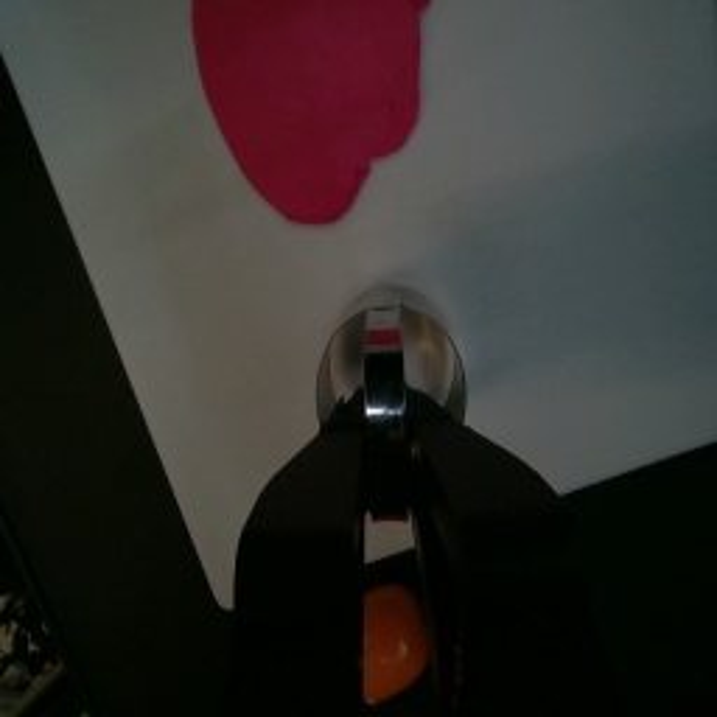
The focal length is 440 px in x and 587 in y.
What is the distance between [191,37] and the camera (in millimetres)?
181

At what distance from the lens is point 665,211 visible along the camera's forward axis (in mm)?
184

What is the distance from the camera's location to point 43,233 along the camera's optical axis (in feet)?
0.674

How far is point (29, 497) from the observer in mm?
238

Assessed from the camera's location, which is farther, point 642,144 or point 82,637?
point 82,637

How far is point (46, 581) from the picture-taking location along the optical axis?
25.0 centimetres

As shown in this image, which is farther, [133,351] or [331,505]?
[133,351]

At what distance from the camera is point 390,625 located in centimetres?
19.0

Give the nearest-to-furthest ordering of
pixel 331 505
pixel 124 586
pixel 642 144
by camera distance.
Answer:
pixel 331 505 → pixel 642 144 → pixel 124 586

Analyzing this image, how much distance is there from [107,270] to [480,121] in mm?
177

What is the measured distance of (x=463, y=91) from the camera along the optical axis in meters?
0.179

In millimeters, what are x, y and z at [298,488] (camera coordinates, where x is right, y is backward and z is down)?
(-11, -86, 19)

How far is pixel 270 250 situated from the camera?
200 millimetres

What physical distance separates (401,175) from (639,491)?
6.46 inches

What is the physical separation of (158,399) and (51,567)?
0.108 metres

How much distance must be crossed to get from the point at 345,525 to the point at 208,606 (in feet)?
0.682

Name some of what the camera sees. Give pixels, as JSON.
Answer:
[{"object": "cutter", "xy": [401, 331]}]

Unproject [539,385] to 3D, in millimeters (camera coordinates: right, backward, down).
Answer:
(86, -205, 9)
